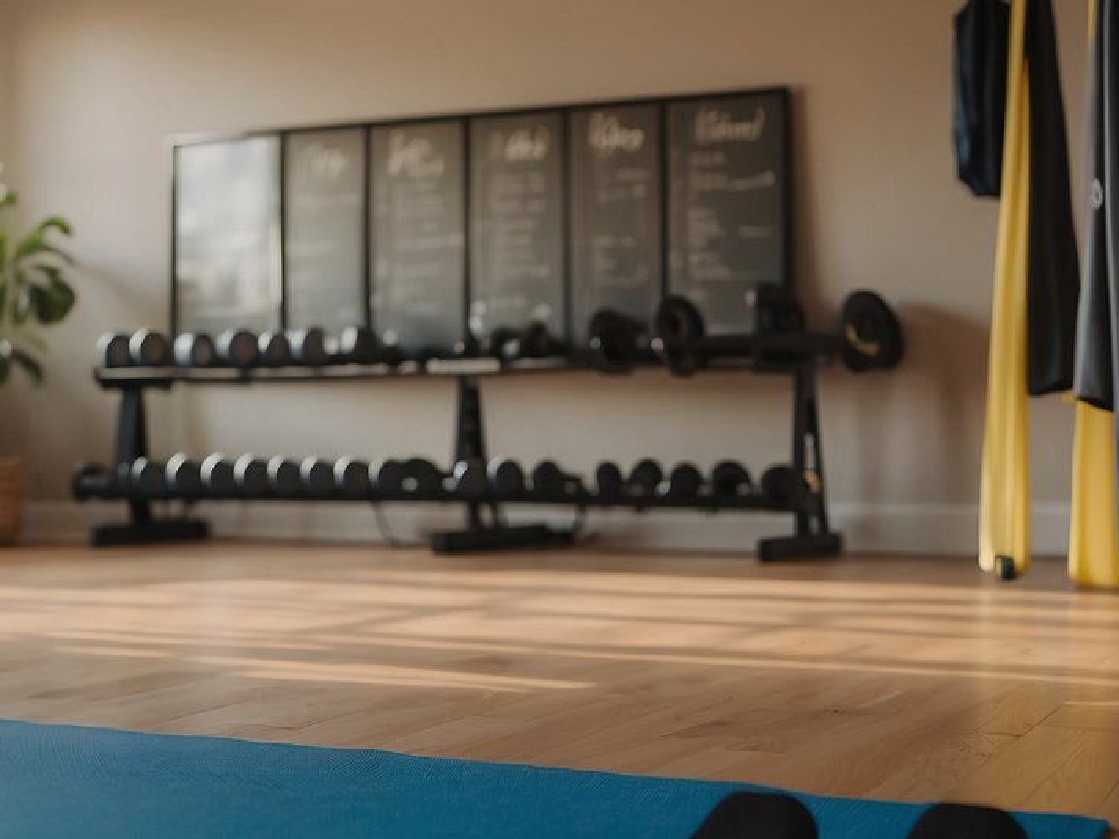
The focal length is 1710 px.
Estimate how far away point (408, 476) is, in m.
6.059
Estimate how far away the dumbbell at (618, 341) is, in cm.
571.9
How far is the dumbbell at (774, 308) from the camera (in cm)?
562.5
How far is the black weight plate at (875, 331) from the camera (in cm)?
566.0
